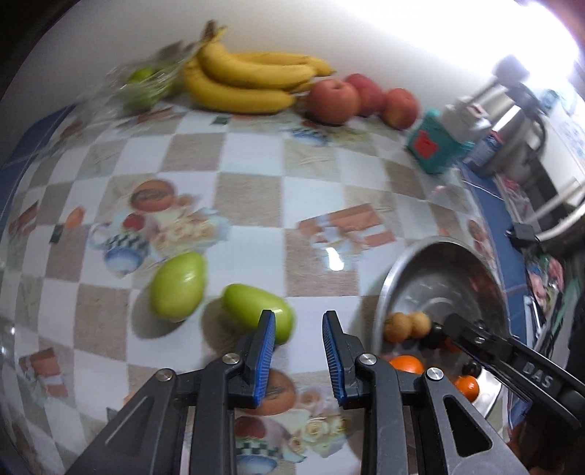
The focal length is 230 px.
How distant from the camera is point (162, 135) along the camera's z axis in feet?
0.687

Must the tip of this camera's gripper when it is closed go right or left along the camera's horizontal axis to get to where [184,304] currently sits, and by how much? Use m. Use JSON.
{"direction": "left", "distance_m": 0.073}

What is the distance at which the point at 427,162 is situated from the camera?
0.933ft

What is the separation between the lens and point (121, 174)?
0.181 m

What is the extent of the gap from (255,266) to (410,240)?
171 millimetres

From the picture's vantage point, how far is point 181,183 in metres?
0.194

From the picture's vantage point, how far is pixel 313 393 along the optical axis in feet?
0.507

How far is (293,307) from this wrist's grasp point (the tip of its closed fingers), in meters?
0.047

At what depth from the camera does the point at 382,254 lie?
215 millimetres

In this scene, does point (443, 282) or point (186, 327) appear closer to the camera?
point (186, 327)

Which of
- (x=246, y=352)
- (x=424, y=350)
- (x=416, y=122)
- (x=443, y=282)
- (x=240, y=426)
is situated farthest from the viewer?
(x=416, y=122)

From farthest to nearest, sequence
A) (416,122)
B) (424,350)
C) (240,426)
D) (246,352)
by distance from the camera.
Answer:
(416,122), (424,350), (240,426), (246,352)

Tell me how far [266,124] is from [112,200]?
204 mm

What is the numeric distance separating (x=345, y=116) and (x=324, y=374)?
304 millimetres

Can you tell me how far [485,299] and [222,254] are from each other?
0.318 metres

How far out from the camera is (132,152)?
19.2 cm

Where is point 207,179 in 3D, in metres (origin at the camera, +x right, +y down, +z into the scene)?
(-0.088, -0.077, 0.201)

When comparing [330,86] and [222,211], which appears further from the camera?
[330,86]

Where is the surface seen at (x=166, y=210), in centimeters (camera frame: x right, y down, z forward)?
(-12.0, -4.3, 18.1)

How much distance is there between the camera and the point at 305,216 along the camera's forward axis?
21.0cm

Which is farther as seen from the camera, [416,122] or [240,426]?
[416,122]

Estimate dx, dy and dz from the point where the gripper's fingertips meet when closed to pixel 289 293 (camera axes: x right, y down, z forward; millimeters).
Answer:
(-5, -5, 50)

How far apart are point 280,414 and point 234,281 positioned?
11.3 centimetres

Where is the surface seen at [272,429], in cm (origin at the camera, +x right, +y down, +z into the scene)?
(-1.8, 13.3, 13.6)

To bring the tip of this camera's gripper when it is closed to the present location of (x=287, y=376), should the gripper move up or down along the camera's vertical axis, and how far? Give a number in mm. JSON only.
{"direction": "down", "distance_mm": 57}

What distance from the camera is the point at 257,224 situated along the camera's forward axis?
0.196 m

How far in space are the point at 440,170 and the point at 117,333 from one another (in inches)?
17.99
